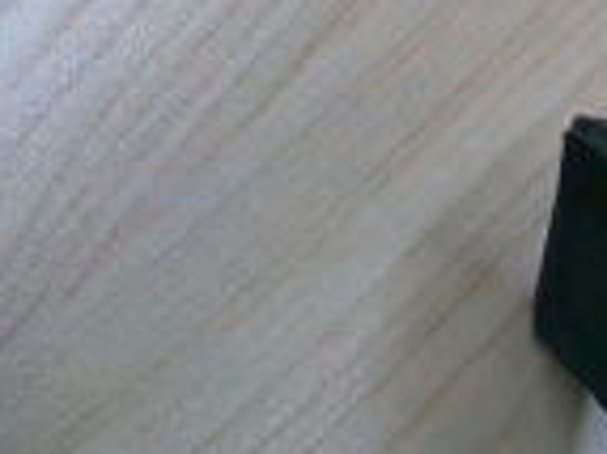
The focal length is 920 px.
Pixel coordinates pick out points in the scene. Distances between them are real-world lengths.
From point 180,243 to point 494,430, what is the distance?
0.127ft

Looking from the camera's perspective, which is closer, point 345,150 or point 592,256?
point 592,256

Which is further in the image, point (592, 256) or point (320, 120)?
point (320, 120)

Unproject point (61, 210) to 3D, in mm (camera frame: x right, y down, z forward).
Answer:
(-28, -2, 102)

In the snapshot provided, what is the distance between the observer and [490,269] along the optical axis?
0.364 feet

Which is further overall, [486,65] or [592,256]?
[486,65]

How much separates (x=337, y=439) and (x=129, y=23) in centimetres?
5.5

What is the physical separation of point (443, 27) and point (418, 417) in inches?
1.95

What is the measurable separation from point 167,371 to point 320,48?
1.77 inches

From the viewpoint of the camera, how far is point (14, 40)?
10.9cm

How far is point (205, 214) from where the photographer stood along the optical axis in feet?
0.348

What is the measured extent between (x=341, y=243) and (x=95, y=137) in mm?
31

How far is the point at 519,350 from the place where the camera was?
0.108 meters

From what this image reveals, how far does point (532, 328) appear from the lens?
0.109 meters

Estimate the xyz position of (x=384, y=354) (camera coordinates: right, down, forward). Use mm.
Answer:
(8, 14, 105)

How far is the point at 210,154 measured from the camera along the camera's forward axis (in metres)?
0.109

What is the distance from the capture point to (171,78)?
4.39 inches

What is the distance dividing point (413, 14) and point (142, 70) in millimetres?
36

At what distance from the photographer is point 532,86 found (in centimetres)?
12.1

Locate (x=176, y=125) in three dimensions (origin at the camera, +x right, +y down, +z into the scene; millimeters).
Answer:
(-15, -12, 109)

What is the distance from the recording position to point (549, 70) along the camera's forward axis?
123 mm
